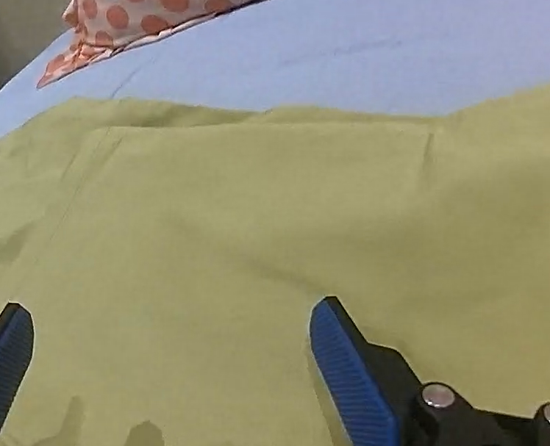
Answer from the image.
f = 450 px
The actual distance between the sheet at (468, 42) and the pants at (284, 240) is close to 16.5 centimeters.
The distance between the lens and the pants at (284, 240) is 17.8 centimeters.
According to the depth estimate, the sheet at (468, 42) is 23.2 centimeters from the camera.
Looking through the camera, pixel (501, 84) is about 19.8 centimeters away.
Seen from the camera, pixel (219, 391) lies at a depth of 14.2 centimeters.
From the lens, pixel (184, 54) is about 35.8 centimeters away.
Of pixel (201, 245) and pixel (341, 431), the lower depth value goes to pixel (341, 431).
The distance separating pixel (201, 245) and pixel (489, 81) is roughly 16.3 centimeters.
